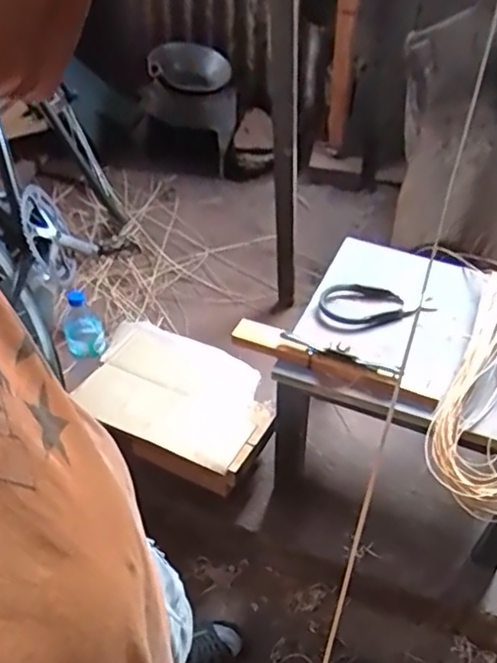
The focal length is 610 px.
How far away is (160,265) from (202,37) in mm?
914

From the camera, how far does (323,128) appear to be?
2.213 meters

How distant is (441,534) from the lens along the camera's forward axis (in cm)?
111.6

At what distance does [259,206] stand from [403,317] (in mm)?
1004

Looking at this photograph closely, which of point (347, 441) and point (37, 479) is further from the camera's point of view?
point (347, 441)

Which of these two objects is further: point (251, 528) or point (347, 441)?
point (347, 441)

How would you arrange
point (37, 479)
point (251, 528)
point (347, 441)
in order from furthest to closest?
point (347, 441)
point (251, 528)
point (37, 479)

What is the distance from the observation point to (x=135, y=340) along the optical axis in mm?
1385

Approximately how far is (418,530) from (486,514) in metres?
0.342

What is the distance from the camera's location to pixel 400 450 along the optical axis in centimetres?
131.6

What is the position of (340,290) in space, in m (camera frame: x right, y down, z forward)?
(0.175, -0.060, 1.169)

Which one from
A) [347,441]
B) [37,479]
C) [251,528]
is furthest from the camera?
[347,441]

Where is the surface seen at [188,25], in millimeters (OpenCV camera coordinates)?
(-185, -960, 2326)

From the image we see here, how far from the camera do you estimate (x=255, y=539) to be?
1203mm

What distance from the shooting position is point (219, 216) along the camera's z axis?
201.2 cm

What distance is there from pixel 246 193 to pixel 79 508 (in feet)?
6.007

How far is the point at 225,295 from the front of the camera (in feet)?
5.715

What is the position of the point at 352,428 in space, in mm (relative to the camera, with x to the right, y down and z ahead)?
(249, 238, 1413)

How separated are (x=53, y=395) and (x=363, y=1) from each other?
1987 mm

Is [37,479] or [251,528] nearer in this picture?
[37,479]

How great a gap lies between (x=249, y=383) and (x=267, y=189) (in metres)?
0.901

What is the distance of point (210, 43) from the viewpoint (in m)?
2.302

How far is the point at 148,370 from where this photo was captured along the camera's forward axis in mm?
1308
